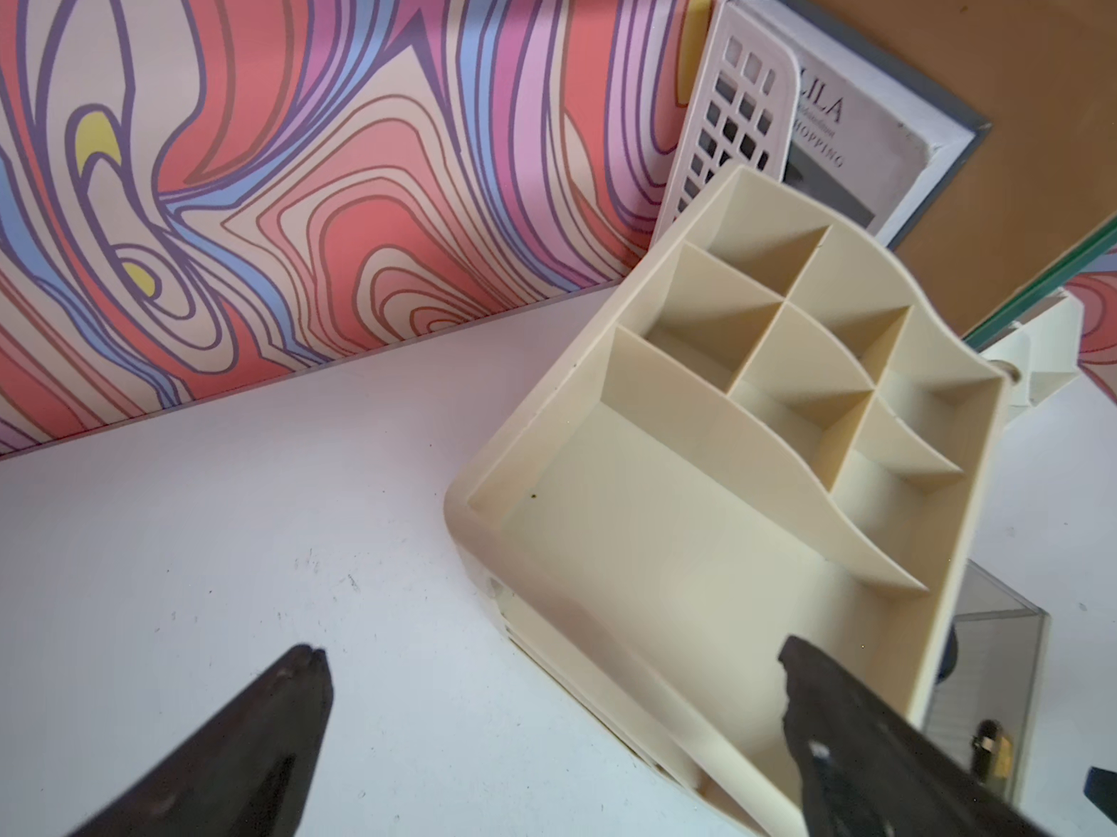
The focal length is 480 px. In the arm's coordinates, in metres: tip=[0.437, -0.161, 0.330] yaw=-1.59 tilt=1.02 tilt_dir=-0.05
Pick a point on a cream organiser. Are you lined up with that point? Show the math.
Cream organiser: at (715, 500)
Going straight down, the gripper lands at: (528, 707)
Gap right in the picture ~ 0.076 m
Gap up in the picture ~ 0.066 m
Picture right, in the arm's axes = (cos(yaw), sin(yaw)) = (cos(-1.59), sin(-1.59)) = (-0.019, -1.000)
Picture up, in the arm's axes = (-sin(yaw), cos(yaw)) = (1.000, -0.019)
Move = gap right * picture right + gap up * picture up = 0.076 * (-0.019, -1.000) + 0.066 * (1.000, -0.019) = (0.065, -0.077) m
Target = tip + move = (0.437, -0.161) + (0.065, -0.077) = (0.502, -0.238) m
Length of the move = sqrt(0.065**2 + (-0.077)**2) = 0.101 m
Lined up (within 0.02 m)? 0.101 >= 0.02, so no
